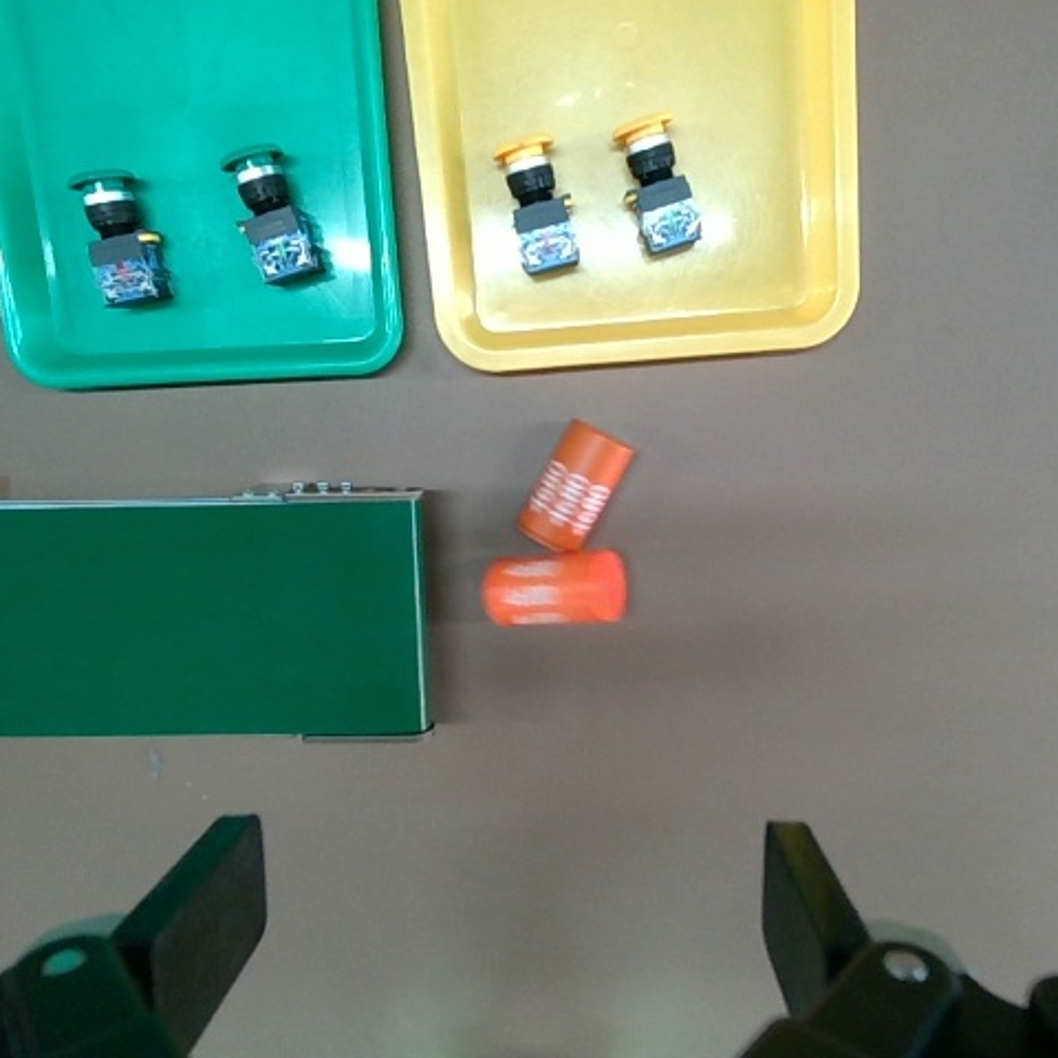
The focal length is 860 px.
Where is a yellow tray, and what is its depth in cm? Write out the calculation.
Location: (750, 287)
Edges: (422, 186), (858, 186)
Apparent size = 858 - 422 = 436 px
Real size ≈ 26.9 cm
Distance from the camera = focal length * real size / apparent size = 860 * 26.9 / 436 = 53.1 cm
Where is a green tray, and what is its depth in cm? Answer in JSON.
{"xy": [201, 333], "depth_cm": 55.9}
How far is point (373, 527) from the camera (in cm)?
51.9
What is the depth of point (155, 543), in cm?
51.6
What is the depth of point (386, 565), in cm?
52.3
